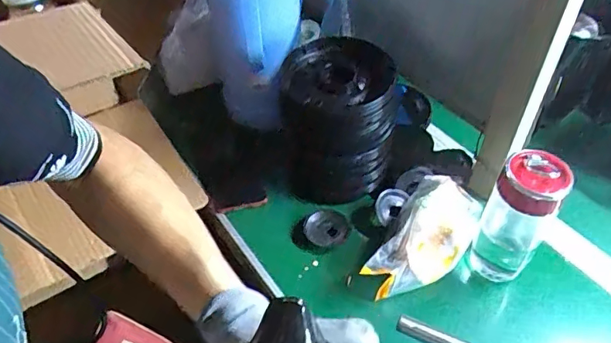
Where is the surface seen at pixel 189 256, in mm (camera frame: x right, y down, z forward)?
(-83, 61, 359)

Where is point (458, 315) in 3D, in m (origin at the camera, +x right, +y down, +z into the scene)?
(0.191, 0.181, 0.629)

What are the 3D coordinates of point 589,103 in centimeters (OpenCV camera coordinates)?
(47.9, -11.4, 84.6)

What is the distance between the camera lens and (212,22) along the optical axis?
28.25 inches

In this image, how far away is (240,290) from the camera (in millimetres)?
350

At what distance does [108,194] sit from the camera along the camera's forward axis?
15.13 inches

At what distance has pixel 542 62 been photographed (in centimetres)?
57.4

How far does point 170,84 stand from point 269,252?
1.143 ft

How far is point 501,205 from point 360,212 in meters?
0.194

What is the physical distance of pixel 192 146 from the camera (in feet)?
2.932

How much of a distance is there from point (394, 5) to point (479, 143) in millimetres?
239

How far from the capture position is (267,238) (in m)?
0.696

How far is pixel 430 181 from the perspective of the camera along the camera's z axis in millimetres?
682

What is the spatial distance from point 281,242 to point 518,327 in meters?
0.313

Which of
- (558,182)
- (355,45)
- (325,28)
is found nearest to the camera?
(558,182)

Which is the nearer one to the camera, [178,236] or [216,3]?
[178,236]

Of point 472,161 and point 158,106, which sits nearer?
point 472,161

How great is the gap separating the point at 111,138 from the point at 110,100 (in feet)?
1.192

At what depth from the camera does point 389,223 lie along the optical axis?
664 millimetres

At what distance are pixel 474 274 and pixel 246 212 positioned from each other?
0.316 meters

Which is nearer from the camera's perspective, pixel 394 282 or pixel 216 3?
pixel 394 282

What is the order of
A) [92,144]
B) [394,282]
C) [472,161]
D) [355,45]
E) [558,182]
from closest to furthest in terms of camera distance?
[92,144] < [558,182] < [394,282] < [355,45] < [472,161]

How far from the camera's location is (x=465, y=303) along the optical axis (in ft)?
2.076
